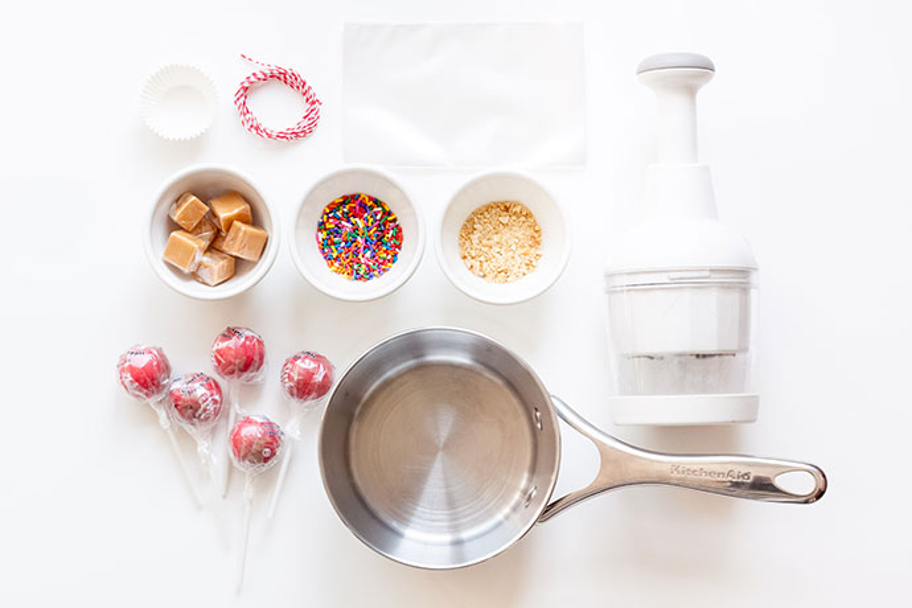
In camera coordinates, pixel x=300, y=331 has a depth of 89.6 cm.
The real-world distance between the round candy lollipop at x=253, y=461 and the stainless steel saucepan at x=483, y=451 is approximately 15.1 cm.
From where the picture was taken, the stainless steel saucepan at x=483, y=451 is about 88.6 cm away.
The depth of the chopper clear container at x=682, y=332 is 83.3 cm.
